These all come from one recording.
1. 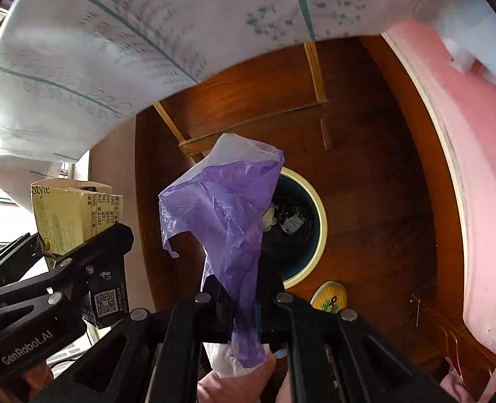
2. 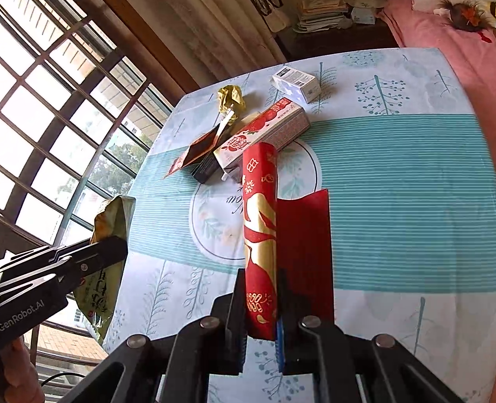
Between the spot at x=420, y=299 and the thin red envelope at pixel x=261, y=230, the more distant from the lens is the spot at x=420, y=299.
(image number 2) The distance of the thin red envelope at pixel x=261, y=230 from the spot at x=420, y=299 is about 18 centimetres.
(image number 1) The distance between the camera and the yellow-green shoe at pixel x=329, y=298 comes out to 51 centimetres.
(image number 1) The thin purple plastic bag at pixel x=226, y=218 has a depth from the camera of 9 centimetres.
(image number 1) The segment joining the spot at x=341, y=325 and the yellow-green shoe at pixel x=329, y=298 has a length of 54 centimetres.
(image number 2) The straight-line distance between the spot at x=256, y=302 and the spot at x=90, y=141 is 80 centimetres.
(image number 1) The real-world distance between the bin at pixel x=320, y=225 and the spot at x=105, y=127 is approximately 35 centimetres.
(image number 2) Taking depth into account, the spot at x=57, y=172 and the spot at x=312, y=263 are 77 centimetres apart.
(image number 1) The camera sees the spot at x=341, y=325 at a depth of 6 centimetres.
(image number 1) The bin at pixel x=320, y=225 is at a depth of 36 centimetres.
